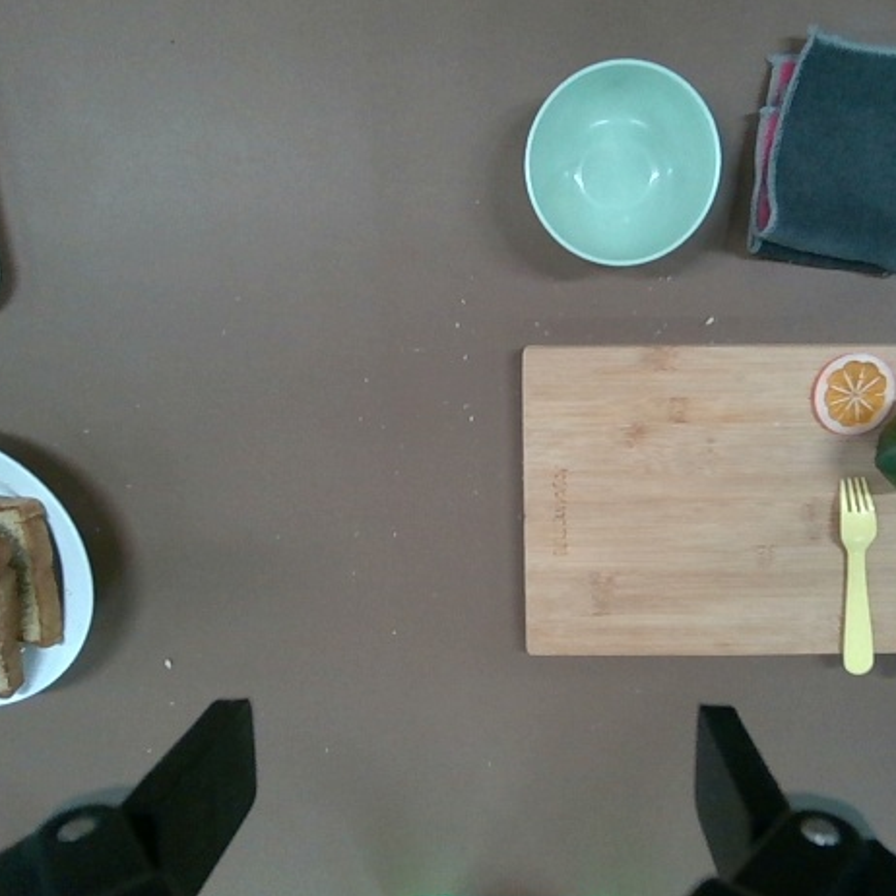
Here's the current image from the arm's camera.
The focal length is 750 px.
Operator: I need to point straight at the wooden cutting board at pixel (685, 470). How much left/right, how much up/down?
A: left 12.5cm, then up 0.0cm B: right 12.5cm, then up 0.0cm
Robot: B
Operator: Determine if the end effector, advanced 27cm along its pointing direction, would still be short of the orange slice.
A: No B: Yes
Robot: B
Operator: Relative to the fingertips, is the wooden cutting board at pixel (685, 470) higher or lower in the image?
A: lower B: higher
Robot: B
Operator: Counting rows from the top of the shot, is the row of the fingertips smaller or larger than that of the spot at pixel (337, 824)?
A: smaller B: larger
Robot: A
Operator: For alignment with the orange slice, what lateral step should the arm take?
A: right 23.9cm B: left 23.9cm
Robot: A
